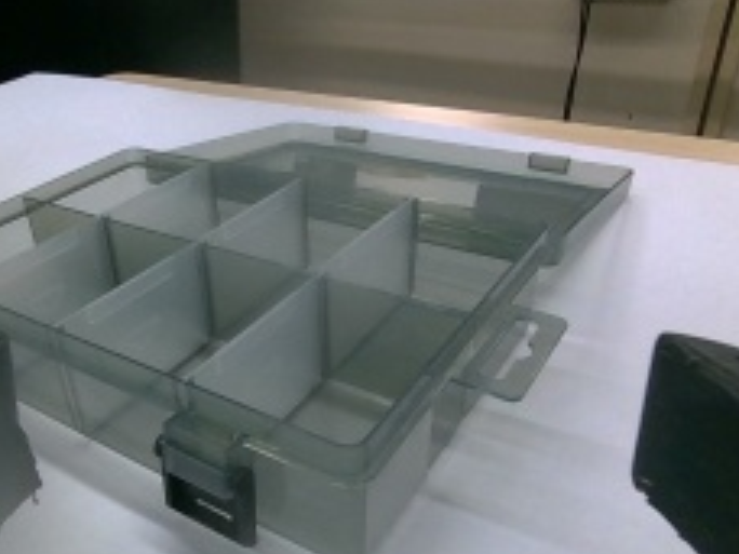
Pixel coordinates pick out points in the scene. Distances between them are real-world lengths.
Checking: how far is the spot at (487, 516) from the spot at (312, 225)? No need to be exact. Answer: 14cm
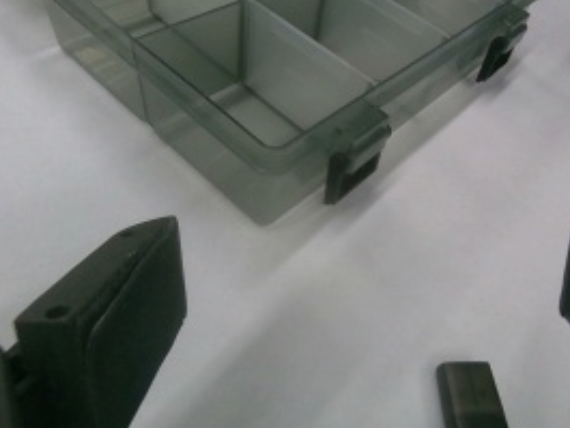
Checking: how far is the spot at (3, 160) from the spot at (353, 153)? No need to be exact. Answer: 12cm
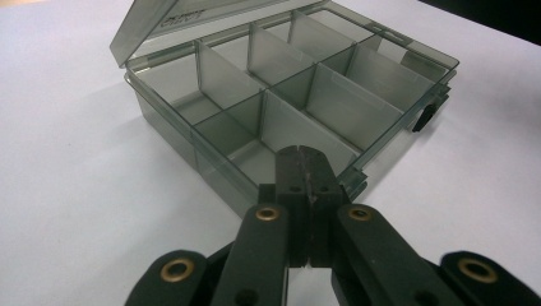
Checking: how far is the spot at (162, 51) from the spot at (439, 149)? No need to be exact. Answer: 20cm
